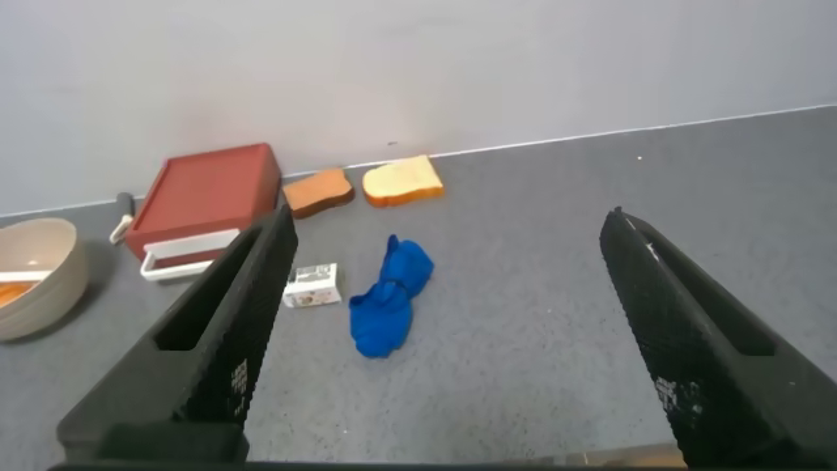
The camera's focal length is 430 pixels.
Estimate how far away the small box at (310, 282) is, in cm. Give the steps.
Physical size: about 5.2 cm
Endpoints: (308, 267), (313, 305)
Apparent size = sqrt((313 - 308)^2 + (305 - 267)^2) = 38 px
Depth = focal length * physical size / apparent size = 430 * 5.2 / 38 = 58.8 cm
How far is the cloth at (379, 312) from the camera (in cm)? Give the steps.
Physical size: about 16.7 cm
Endpoints: (363, 355), (409, 239)
Apparent size = sqrt((409 - 363)^2 + (355 - 239)^2) = 125 px
Depth = focal length * physical size / apparent size = 430 * 16.7 / 125 = 57.4 cm
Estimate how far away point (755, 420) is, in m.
0.064
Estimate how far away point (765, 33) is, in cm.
71.6
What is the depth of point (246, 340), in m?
0.085
